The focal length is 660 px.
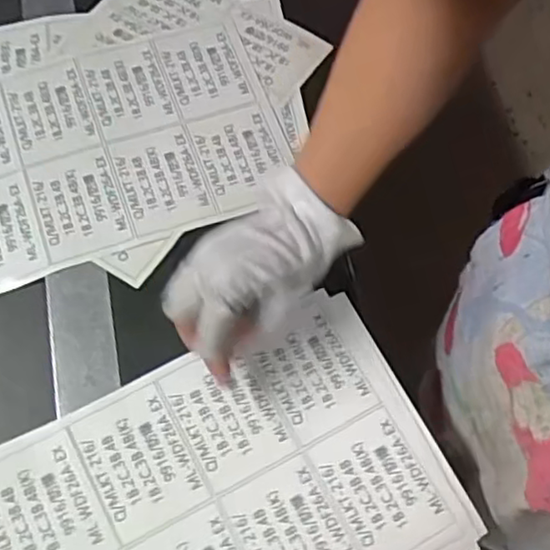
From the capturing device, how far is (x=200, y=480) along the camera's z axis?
1.495ft

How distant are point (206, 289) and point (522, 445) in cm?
22.7

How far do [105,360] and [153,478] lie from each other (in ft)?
0.328

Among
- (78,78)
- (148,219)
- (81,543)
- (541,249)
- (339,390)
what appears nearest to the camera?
(541,249)

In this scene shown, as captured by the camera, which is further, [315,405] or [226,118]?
[226,118]

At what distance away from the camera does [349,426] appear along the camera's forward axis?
47.1 centimetres

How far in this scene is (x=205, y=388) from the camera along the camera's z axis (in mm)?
484

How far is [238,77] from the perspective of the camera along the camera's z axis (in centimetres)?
62.1

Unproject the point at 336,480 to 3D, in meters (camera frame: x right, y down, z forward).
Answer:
(0.044, 0.146, 0.453)

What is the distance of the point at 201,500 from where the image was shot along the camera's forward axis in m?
0.448

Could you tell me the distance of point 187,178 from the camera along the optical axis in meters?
0.574

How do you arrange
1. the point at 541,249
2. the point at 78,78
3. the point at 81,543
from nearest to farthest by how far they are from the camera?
the point at 541,249
the point at 81,543
the point at 78,78

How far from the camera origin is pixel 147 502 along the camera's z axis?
0.449 meters

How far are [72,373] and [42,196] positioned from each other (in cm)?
15.9

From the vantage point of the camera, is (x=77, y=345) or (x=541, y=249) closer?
(x=541, y=249)

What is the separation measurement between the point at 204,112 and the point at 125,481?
326 millimetres

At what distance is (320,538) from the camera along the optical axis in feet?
1.427

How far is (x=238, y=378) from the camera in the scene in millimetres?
492

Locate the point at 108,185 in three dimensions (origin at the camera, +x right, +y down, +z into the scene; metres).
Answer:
(-0.136, -0.071, 0.570)

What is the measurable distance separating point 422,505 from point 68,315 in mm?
303

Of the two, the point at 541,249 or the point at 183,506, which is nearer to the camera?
the point at 541,249

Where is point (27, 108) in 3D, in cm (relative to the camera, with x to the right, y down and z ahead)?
(-21.4, -14.1, 61.4)

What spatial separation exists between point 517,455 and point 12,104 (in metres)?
0.512
